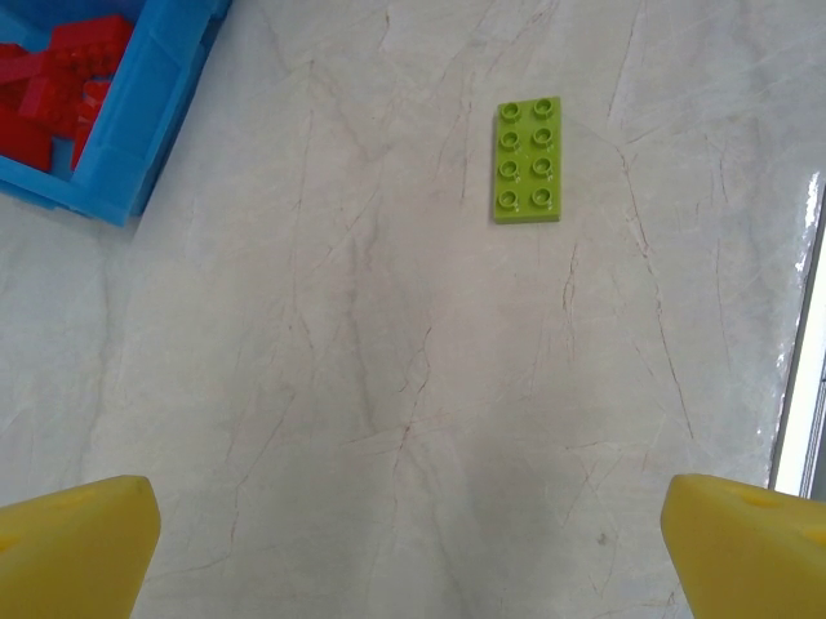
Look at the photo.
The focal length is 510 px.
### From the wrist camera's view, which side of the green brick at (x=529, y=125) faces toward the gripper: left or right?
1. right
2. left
2

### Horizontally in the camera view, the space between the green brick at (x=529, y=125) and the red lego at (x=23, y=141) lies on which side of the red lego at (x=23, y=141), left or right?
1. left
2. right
2

